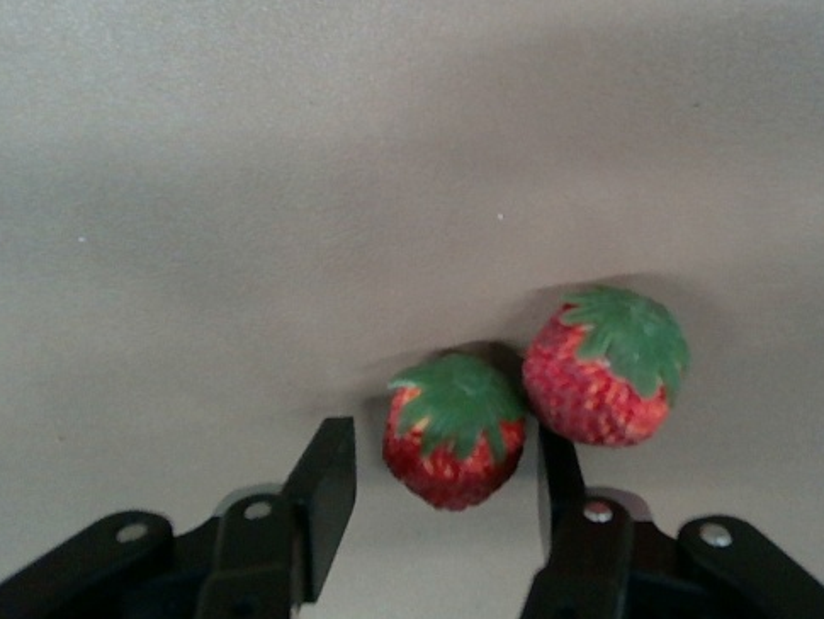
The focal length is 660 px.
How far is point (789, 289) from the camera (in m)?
0.14
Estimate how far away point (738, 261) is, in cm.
14.2
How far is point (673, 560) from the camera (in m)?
0.11
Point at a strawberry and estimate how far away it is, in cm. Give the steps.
Pixel: (609, 359)
Edge pixels: (574, 439), (634, 292)
Size in the image = sqrt((634 - 574)^2 + (439 - 292)^2) = 159 px
True size: about 3.3 cm
Distance = focal length * true size / size in the image = 660 * 3.3 / 159 = 13.7 cm
